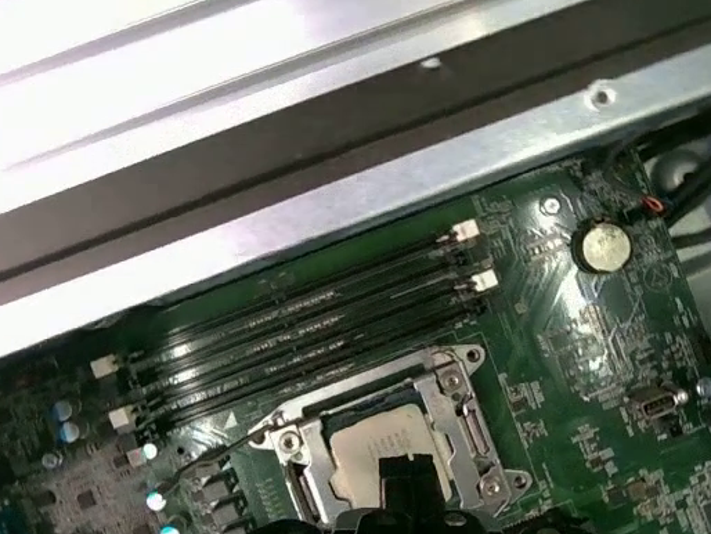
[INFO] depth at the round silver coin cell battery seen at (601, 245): 0.22 meters
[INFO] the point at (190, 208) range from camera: 0.08 meters
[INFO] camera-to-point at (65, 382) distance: 0.23 meters
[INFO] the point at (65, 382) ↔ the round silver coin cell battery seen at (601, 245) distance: 0.23 meters
